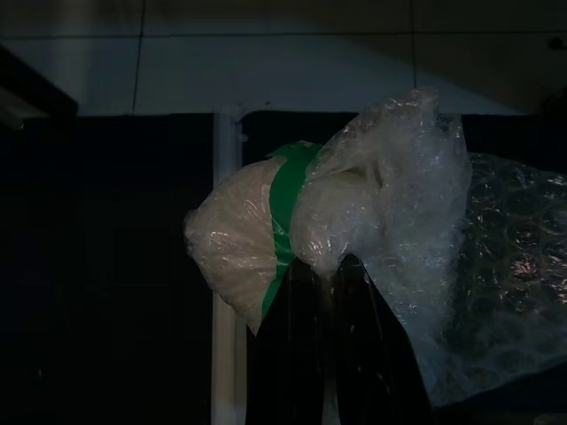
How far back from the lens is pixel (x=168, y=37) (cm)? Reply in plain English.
From where the picture was taken, pixel (x=168, y=37) is about 79.4 cm away.

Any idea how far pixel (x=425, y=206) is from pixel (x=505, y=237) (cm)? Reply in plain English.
A string stretched from pixel (x=425, y=206) to pixel (x=505, y=237) would measure 3.8 cm.

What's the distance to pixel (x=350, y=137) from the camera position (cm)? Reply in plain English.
The depth of pixel (x=350, y=137) is 11.4 cm.

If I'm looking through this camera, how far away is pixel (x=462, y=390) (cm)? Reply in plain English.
In camera coordinates, pixel (x=462, y=390) has a depth of 12.4 cm.

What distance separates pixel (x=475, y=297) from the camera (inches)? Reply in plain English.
From where the picture was taken, pixel (x=475, y=297) is about 5.0 in away.

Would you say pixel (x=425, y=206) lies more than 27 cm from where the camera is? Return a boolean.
False

